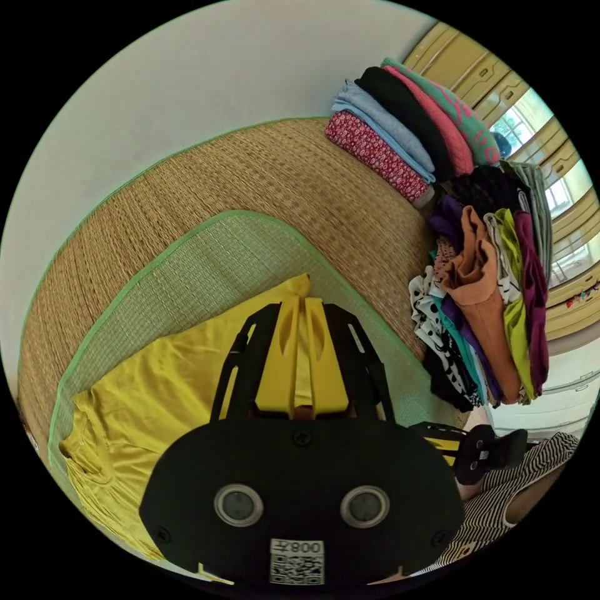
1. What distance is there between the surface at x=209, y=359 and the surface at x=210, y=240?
About 16.8 cm
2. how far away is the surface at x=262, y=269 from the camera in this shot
About 24.3 cm
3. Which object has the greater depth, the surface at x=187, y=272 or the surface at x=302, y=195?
The surface at x=302, y=195
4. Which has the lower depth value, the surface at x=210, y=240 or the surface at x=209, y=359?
The surface at x=209, y=359
